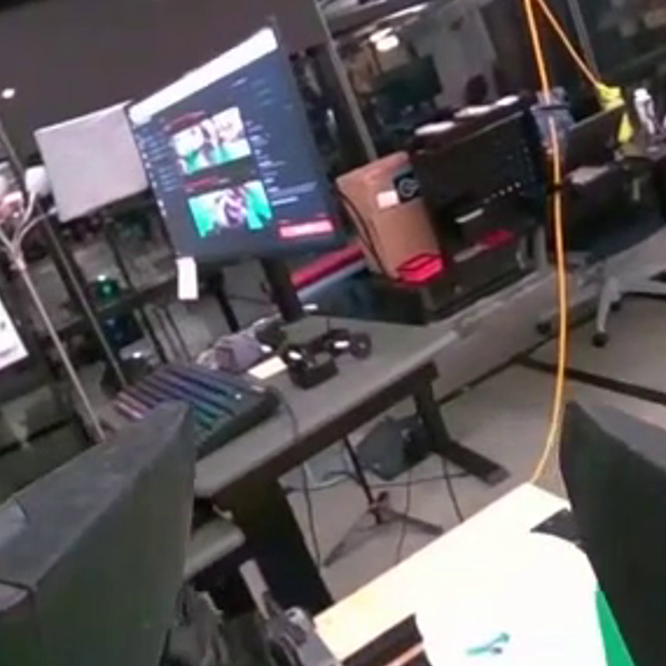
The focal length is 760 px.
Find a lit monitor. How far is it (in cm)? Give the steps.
Position in the image: (225, 148)
Endpoints: (200, 65), (265, 255)
Size in the image = sqrt((265 - 200)^2 + (255 - 65)^2) = 201 px
True size ≈ 31.7 cm
Distance = focal length * true size / size in the image = 760 * 31.7 / 201 = 119.9 cm
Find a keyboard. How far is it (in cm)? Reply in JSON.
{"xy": [211, 393], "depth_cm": 122.5}
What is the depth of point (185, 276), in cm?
151.6
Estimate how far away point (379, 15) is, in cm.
395.5
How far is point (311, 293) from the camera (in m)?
2.801
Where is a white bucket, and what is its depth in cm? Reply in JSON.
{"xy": [508, 629], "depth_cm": 58.9}
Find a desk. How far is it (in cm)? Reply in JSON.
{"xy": [330, 386], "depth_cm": 115.8}
